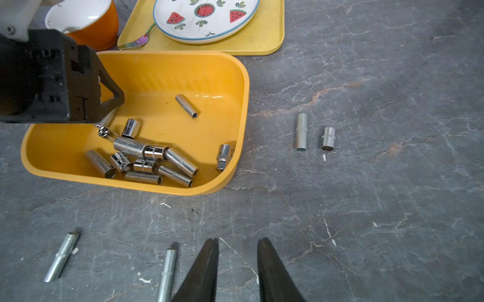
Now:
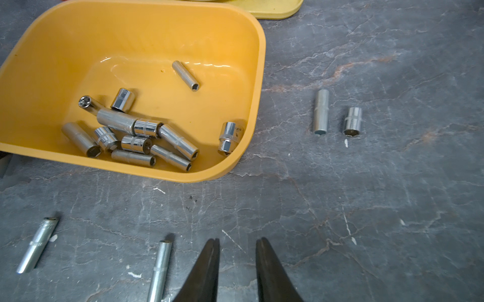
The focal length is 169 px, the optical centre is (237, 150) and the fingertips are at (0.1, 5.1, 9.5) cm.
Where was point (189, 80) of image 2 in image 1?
[190, 109]
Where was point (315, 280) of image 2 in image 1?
[301, 279]
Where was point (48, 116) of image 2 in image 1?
[72, 146]
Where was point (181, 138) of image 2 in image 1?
[184, 159]
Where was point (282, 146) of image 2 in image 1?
[270, 162]
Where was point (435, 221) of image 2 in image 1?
[403, 222]
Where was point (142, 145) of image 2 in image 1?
[150, 166]
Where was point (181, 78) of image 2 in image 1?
[183, 109]
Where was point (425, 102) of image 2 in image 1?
[390, 119]
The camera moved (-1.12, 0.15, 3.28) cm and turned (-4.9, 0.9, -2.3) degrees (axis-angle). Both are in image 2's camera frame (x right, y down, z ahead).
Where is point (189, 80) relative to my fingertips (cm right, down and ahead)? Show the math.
In image 1: (190, 109)
Lens distortion: small, but non-square pixels can throw off triangulation
Depth by eye ≈ 20.6 cm
Right of the camera ≈ -5.8 cm
Down from the camera ≈ -8.0 cm
Offset = (right, down, depth) − fingertips = (-5.8, -8.0, 20.6) − (0.1, 5.1, 9.5) = (-5.9, -13.1, 11.1) cm
Would closing now pinch that exact spot? no
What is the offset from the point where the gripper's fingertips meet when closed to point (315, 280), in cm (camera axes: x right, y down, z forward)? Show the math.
In image 1: (301, 279)
Lens distortion: small
Without the rotation = (301, 279) rotated by (4.9, -0.9, 2.3) degrees = (290, 259)
Parallax in x = 290 − 315 = -25 px
Pixels from centre = 290 − 237 = 53 px
Depth = (focal length × move right − pixels from centre × move ahead) ÷ parallax = (169 × (-1.12) − 53 × 3.28) ÷ (-25) = (-189.28 − 173.84) ÷ (-25) = -363.12 ÷ (-25) = 14.5 cm
Right of the camera ≈ 6.8 cm
Down from the camera ≈ 10.4 cm
Offset = (right, down, depth) − fingertips = (6.8, 10.4, 14.5) − (0.1, 5.1, 9.5) = (6.7, 5.3, 5.0) cm
Would closing now pinch that exact spot? no
